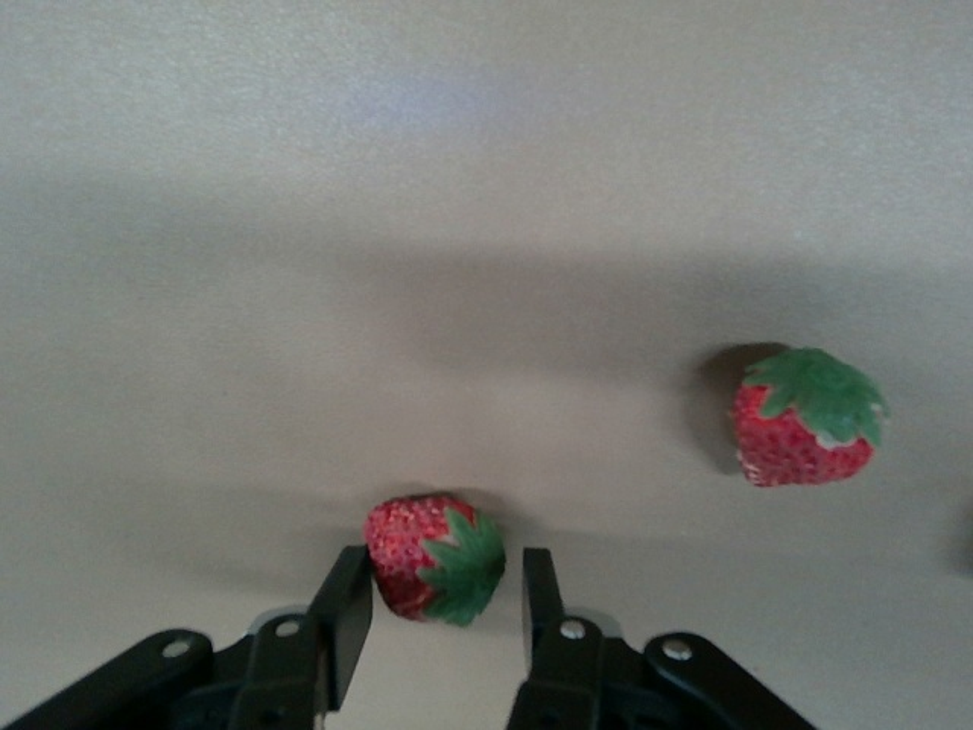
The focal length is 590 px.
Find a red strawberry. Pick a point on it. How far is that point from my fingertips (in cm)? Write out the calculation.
Where the fingertips would meet: at (451, 581), depth ≈ 16.4 cm
Red strawberry: at (434, 546), depth ≈ 14.6 cm
Ahead = object depth − fingertip depth = 14.6 − 16.4 = -1.8 cm
Right of the fingertips ≈ -0.3 cm
Down from the fingertips ≈ -1.5 cm
Straight-line distance = √(ahead² + right² + down²) = √((-1.8)² + (-0.3)² + (-1.5)²) = 2.4 cm
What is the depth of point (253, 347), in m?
0.151
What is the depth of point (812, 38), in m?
0.128
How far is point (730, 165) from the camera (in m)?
0.136
